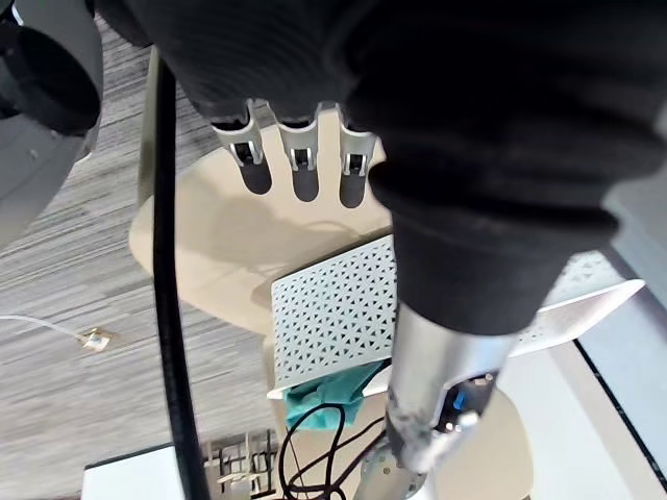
What is the depth value of point 26,415?
=> 1566 millimeters.
Which is closer to the camera if you compare point 487,384 and point 343,210?
=> Point 487,384.
Going by depth from the camera, is point 68,402 the nearer one relative to point 30,213?
=> Nope.
Depth to point 237,86, please.
=> 76 millimeters.
Checking: how far is point 102,379 from my camera right now?
=> 1440 millimeters.
